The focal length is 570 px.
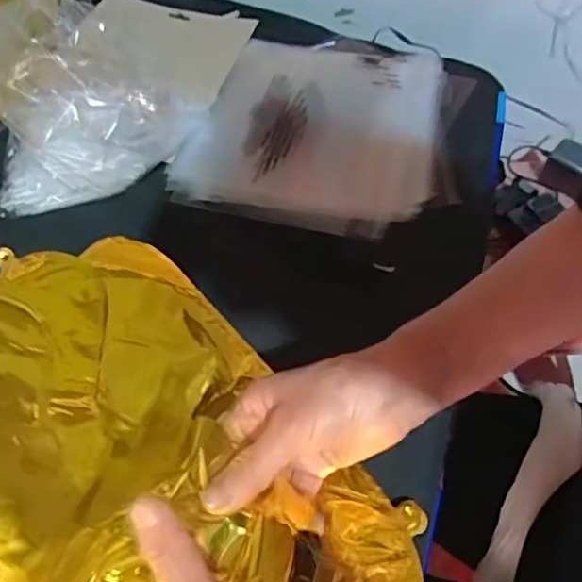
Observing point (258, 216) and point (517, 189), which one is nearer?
point (258, 216)

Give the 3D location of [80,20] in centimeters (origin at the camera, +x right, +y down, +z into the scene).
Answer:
(-19.2, -24.8, 53.0)

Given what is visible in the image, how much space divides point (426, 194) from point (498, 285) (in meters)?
0.148

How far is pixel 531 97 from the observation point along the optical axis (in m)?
0.826

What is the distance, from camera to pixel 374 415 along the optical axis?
1.041ft

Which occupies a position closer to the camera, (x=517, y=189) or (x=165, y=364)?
(x=165, y=364)

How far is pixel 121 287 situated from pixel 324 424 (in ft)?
0.772

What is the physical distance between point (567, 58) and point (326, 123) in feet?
1.430

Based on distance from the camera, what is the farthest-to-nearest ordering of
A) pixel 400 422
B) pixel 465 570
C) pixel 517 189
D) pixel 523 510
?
pixel 517 189, pixel 465 570, pixel 523 510, pixel 400 422

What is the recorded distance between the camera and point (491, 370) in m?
0.347

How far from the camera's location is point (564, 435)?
497 mm

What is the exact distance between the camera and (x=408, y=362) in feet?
1.067

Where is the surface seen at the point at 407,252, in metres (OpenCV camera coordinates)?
(0.100, -0.033, 0.482)

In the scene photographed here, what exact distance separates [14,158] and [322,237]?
30.1 centimetres

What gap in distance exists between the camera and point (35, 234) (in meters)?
0.515

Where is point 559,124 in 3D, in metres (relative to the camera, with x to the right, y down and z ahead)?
(0.407, -0.252, 0.851)

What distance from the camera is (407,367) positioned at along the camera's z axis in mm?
323

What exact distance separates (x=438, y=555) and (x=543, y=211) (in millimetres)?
436

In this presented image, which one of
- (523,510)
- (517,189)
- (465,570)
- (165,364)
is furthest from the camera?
(517,189)

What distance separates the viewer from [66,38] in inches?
21.03

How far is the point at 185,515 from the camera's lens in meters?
0.307

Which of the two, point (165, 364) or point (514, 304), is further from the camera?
point (165, 364)

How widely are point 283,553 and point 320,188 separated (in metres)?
0.313
